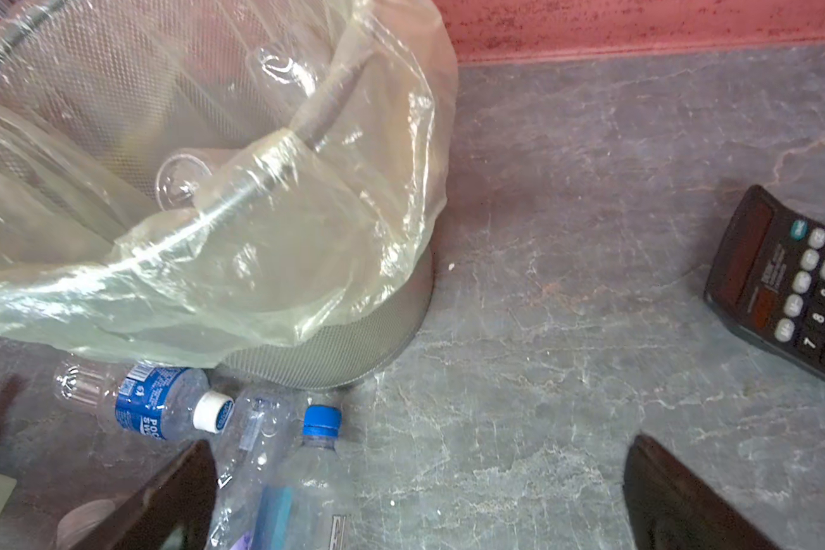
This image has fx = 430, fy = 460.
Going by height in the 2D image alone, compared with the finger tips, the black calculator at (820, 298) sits higher.
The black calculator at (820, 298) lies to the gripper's right.
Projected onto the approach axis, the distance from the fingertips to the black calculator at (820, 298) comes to 8.3 inches.
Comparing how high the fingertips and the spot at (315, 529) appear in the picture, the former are higher.
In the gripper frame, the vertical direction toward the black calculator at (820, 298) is down.
